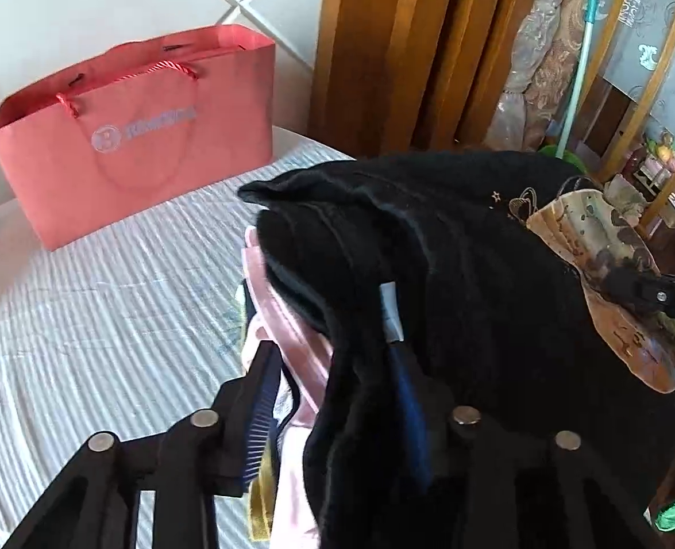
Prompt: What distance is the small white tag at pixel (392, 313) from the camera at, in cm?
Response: 12.6 cm.

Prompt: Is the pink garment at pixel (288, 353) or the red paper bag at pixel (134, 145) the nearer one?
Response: The pink garment.

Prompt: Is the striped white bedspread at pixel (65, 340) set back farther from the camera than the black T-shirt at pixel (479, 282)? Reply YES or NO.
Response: YES.

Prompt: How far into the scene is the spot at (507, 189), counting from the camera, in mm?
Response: 197 mm.

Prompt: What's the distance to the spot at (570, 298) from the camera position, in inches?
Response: 5.7 in.

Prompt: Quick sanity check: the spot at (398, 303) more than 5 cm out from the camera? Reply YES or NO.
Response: YES.

